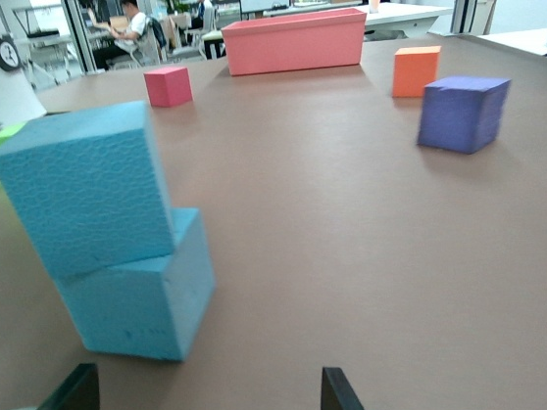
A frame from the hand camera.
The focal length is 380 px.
To pick up the block at (462,110), how wide is it across? Answer in mm. Roughly is fine. Reply in plain English.
Answer:
It's about 79 millimeters across.
So how far away from us is the block at (462,110) in this picture? Answer in mm. Roughly is fine. Reply in plain English.
Answer:
The block at (462,110) sits about 364 millimeters away.
